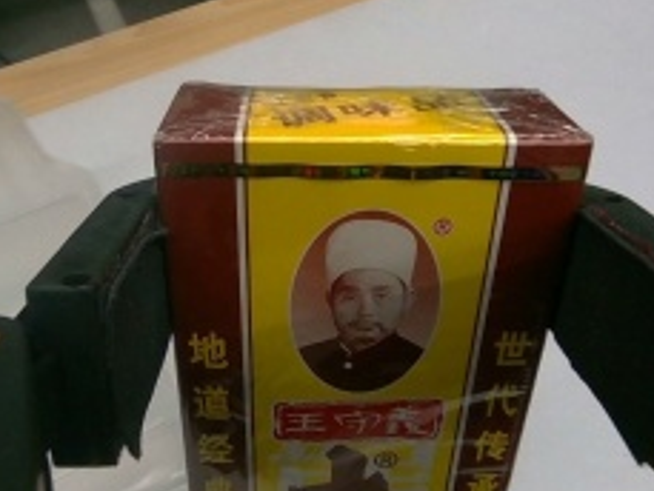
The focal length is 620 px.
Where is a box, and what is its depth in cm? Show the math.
Position in the image: (369, 206)
Endpoints: (172, 305), (552, 305)
Apparent span = 552 − 172 = 380 px
Real span ≈ 5.4 cm
Depth = focal length × real span ÷ apparent span = 620 × 5.4 ÷ 380 = 8.8 cm
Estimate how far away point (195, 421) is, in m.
0.096
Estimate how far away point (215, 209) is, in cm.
8.1
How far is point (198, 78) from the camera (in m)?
0.394
